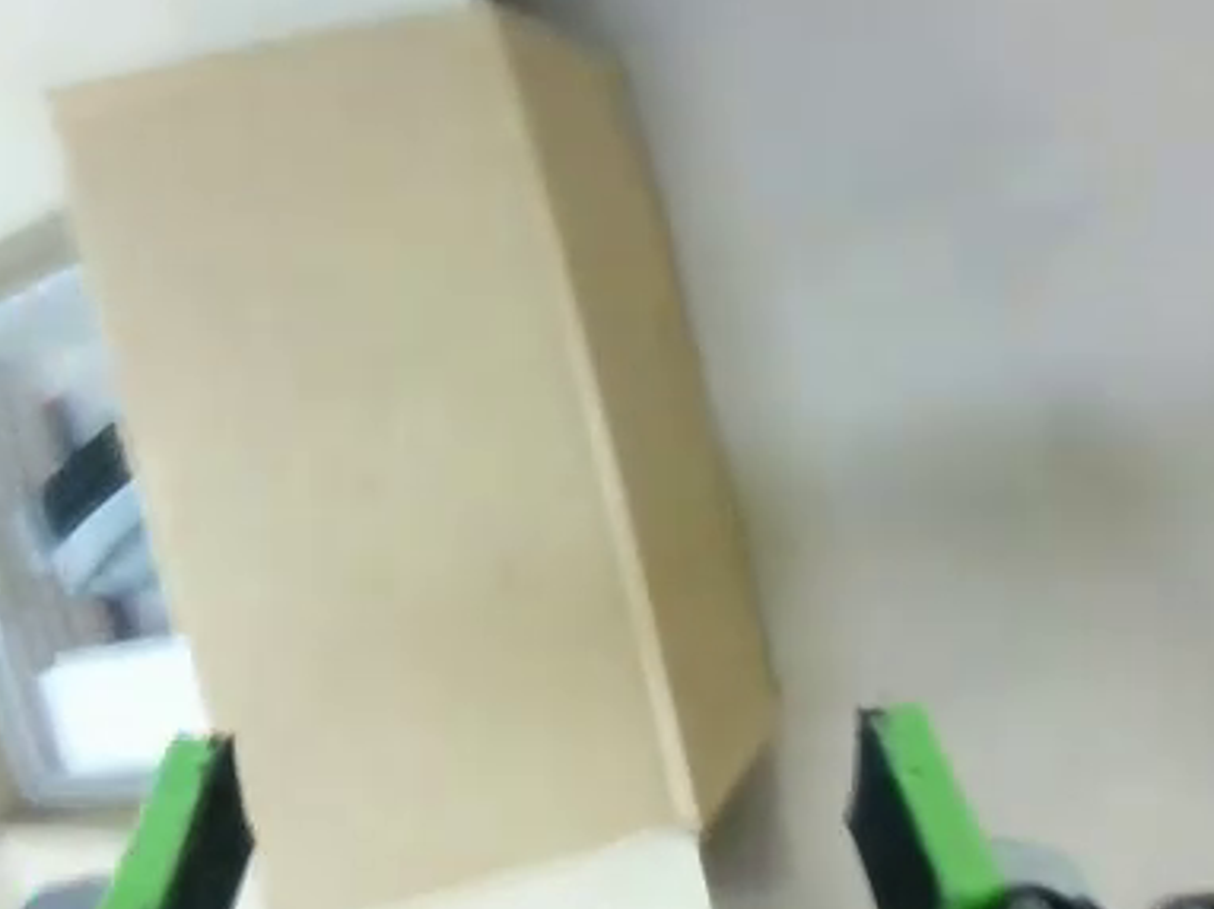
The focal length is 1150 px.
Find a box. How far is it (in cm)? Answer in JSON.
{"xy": [379, 255], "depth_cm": 31.5}
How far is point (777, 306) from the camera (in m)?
0.387
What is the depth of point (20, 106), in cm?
38.5
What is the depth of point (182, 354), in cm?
31.4
